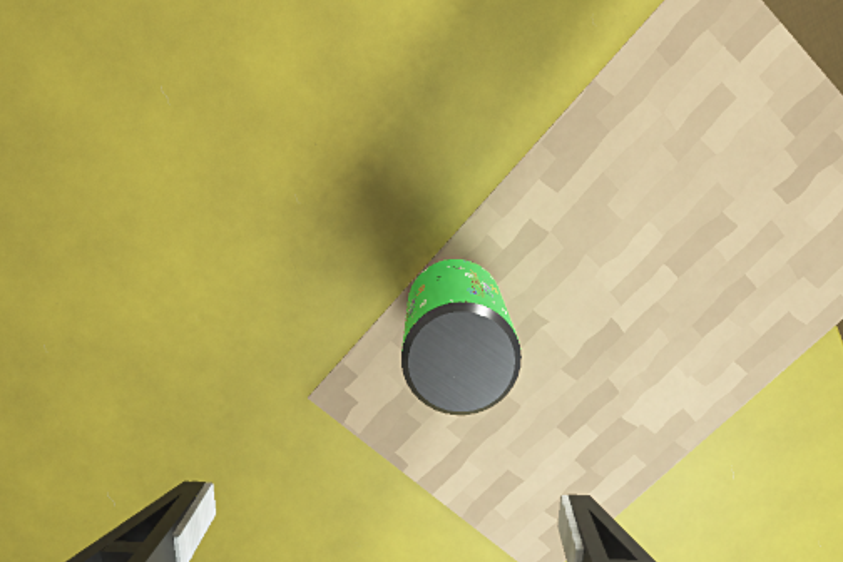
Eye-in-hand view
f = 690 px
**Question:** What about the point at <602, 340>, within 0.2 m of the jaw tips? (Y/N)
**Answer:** N.

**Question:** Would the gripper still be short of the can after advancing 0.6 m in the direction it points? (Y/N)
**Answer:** N.

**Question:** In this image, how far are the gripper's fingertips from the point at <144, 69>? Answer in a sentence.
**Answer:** I estimate 0.406 m.

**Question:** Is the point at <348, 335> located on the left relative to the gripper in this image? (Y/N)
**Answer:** Y.

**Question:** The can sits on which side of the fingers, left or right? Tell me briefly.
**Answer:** Right, judging by the image.

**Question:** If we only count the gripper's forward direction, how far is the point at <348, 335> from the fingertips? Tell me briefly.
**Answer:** Roughly 0.352 m.

